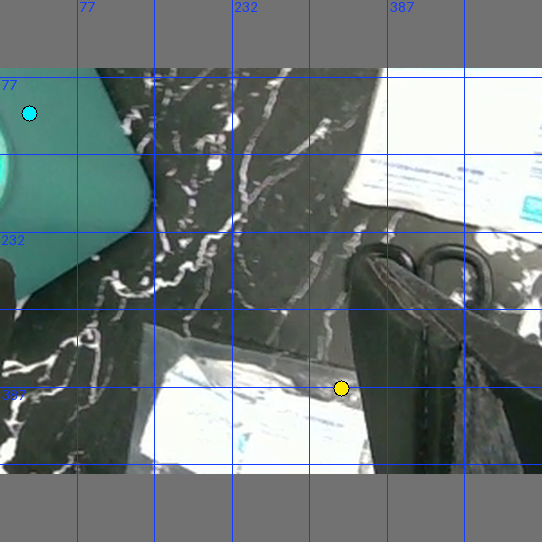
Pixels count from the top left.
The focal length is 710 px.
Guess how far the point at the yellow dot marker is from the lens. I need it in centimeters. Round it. 32 cm.
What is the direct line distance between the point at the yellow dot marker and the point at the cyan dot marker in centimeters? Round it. 18 cm.
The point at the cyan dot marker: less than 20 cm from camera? No.
